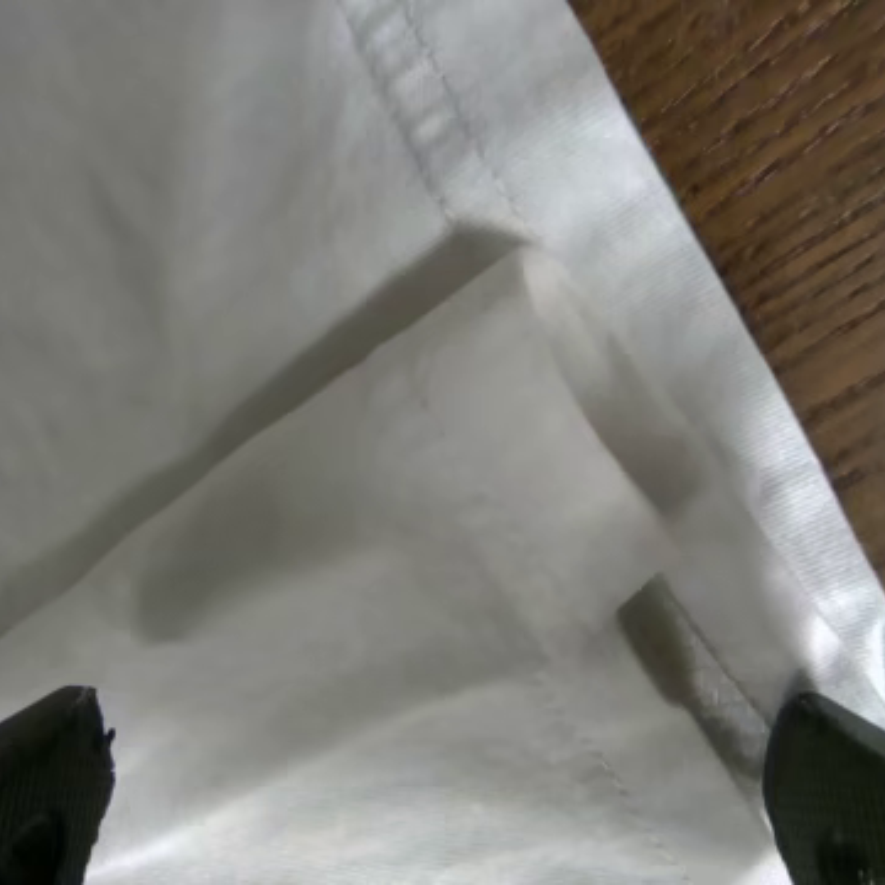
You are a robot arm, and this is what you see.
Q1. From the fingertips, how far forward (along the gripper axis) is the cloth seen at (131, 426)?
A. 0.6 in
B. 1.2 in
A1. B

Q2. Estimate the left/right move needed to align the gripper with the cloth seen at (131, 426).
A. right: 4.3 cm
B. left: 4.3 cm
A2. B

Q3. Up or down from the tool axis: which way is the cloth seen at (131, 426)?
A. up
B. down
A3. A

